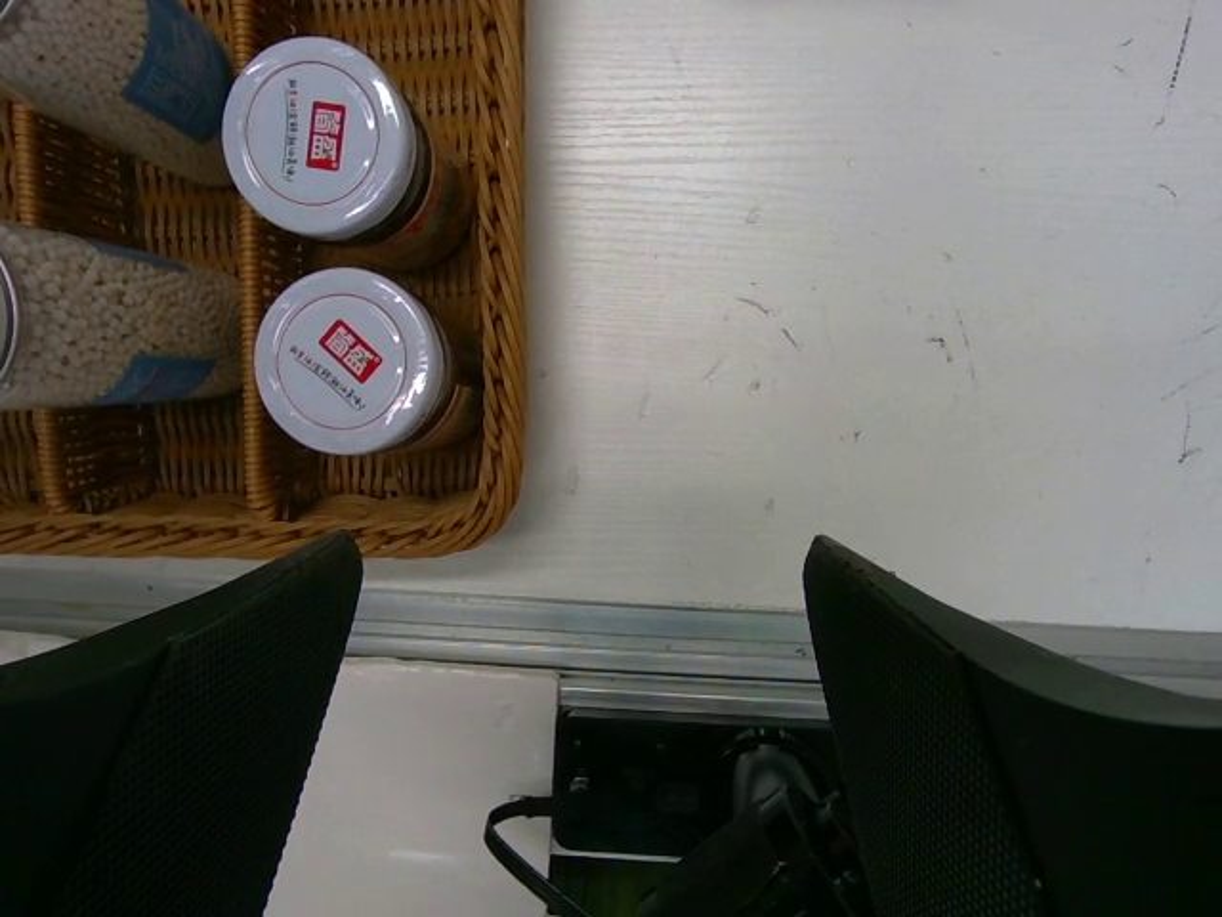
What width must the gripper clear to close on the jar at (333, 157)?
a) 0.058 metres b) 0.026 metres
a)
